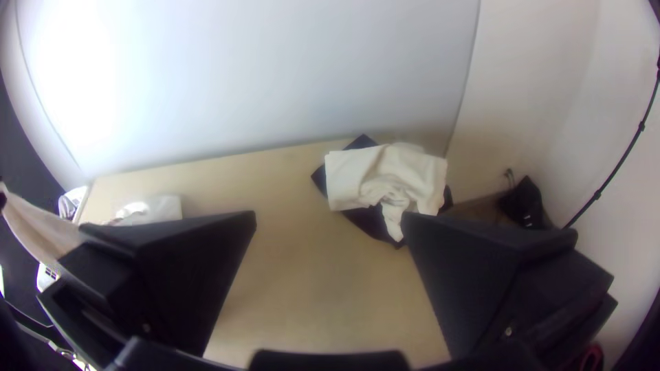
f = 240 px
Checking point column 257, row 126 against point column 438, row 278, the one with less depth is point column 438, row 278.
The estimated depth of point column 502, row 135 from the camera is 90 centimetres.
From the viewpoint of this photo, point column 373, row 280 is 39 centimetres away.
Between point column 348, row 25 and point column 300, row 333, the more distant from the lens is point column 348, row 25.
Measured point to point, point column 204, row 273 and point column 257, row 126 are 71 centimetres apart.
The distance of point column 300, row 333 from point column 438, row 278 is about 37 centimetres.
